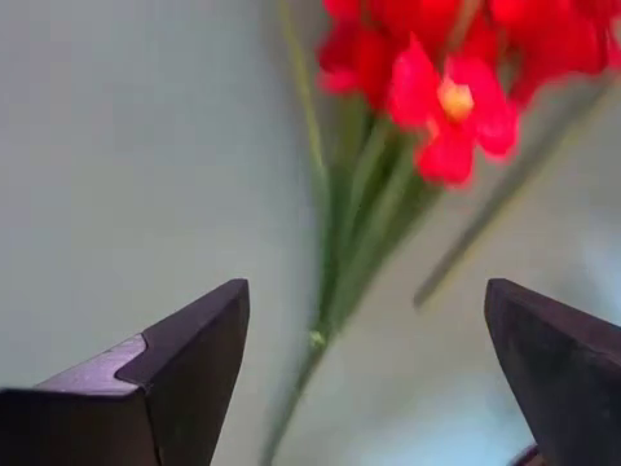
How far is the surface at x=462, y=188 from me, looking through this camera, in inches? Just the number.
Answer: 6.5
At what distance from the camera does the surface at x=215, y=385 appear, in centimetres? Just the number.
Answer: 8.5
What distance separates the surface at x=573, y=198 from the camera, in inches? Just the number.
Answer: 6.5
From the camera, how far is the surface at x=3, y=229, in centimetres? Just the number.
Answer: 17.2
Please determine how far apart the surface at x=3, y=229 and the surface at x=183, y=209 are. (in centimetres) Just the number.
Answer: 7.2
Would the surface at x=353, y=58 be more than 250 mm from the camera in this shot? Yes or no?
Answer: no
